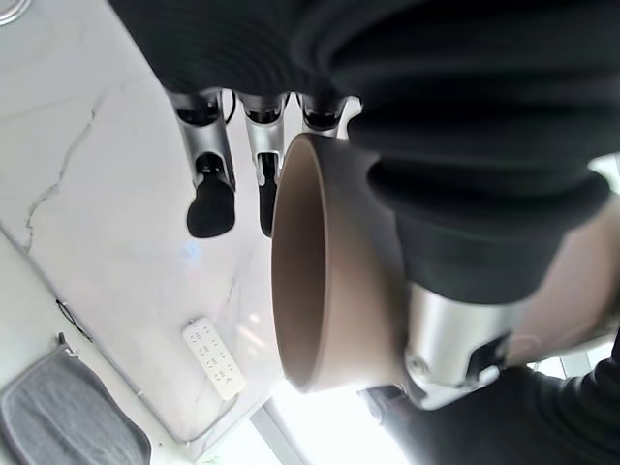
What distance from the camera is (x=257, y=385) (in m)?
0.81

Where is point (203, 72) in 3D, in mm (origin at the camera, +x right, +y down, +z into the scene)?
(-26, -43, 74)

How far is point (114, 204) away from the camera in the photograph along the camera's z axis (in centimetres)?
66.9

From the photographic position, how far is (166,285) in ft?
2.34

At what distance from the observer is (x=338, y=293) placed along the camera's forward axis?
8.0cm

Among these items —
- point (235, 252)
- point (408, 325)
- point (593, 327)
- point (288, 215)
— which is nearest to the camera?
point (408, 325)

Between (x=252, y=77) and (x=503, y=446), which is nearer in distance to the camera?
(x=252, y=77)

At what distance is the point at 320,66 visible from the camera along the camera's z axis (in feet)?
0.20

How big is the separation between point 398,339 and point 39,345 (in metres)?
0.54

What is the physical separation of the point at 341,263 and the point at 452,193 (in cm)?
3.4

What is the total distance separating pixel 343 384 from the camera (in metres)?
0.09

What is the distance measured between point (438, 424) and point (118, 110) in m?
0.83

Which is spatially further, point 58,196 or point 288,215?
point 58,196

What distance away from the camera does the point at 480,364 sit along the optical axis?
0.252 feet

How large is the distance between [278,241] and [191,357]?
2.291ft

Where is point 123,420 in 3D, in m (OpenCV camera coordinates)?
(-0.307, 0.281, 0.490)

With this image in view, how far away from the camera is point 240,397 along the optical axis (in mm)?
791

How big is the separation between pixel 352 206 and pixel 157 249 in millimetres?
727

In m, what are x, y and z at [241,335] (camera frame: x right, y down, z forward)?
(-0.189, 0.232, 0.797)

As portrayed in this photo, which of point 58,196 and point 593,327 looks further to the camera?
point 58,196

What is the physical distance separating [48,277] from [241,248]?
0.40m

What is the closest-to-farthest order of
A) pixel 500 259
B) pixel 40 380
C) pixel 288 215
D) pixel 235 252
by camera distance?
1. pixel 500 259
2. pixel 288 215
3. pixel 40 380
4. pixel 235 252

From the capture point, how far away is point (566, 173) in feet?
0.16
